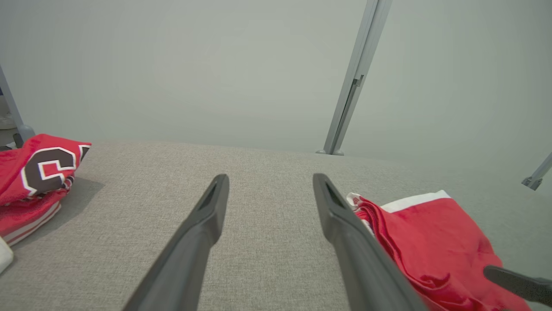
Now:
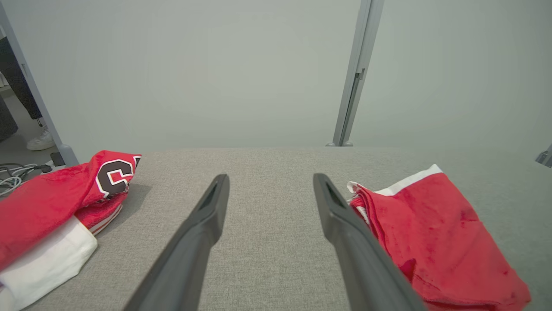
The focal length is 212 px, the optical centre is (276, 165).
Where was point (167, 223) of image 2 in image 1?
[113, 235]
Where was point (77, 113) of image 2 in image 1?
[42, 91]
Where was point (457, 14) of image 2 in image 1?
[461, 30]
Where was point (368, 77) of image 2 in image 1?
[365, 84]
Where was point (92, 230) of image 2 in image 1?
[8, 238]
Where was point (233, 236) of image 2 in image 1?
hidden
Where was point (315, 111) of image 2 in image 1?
[308, 115]
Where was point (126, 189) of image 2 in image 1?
[66, 186]
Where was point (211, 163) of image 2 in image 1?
[184, 162]
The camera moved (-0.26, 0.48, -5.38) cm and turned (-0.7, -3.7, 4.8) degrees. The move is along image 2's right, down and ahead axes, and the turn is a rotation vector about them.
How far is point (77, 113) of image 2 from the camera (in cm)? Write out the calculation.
In image 1: (42, 91)
Lens distortion: too large to triangulate
Estimated depth ~ 65.7 cm
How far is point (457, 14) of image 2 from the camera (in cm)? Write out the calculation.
In image 1: (461, 30)
Lens distortion: too large to triangulate
Estimated depth ~ 60.5 cm
